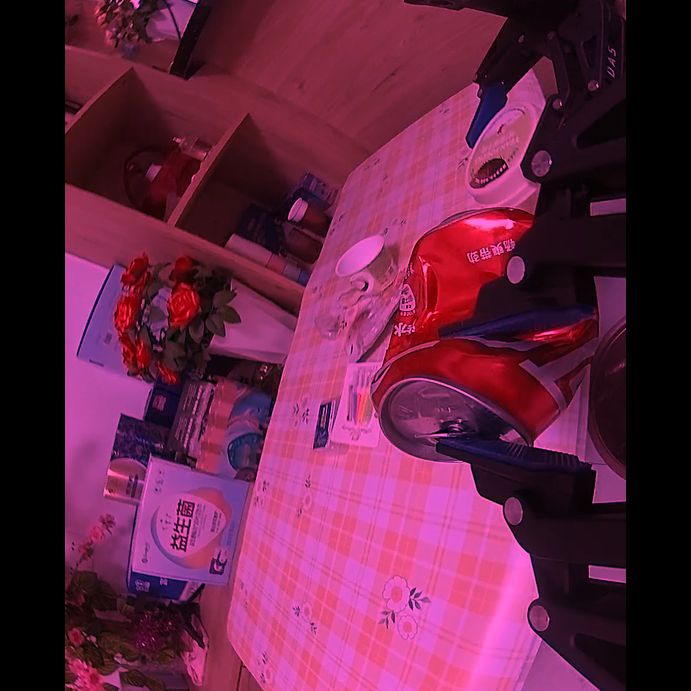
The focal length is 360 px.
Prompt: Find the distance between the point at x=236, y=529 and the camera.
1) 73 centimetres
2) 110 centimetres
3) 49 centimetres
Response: 1)

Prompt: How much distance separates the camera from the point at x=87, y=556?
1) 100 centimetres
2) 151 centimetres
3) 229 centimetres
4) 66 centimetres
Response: 4)

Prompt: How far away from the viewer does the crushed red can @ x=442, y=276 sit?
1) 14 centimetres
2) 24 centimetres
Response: 1)

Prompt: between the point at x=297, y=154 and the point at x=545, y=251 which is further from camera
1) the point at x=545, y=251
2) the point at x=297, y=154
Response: 2)

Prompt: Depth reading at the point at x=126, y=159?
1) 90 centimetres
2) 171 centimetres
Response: 1)

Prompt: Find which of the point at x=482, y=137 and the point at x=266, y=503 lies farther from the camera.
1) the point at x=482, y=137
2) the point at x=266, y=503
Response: 2)

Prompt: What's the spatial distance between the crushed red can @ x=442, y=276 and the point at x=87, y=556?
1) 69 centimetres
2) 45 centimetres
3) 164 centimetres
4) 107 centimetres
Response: 4)

